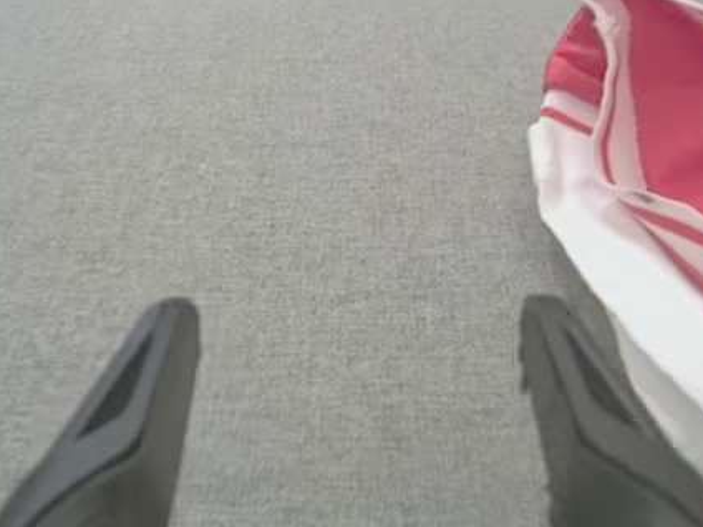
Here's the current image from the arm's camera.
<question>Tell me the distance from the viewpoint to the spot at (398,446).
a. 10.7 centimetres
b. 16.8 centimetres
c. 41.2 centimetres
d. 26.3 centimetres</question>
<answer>b</answer>
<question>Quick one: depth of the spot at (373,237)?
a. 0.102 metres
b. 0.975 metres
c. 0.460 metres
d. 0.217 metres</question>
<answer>d</answer>
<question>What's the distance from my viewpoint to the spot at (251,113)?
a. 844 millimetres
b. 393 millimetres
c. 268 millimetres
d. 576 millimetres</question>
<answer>c</answer>
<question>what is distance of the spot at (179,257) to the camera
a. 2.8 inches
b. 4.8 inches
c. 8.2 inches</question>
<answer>c</answer>
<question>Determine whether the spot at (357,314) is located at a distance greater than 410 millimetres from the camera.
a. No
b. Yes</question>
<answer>a</answer>
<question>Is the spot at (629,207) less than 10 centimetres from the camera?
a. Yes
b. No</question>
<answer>b</answer>
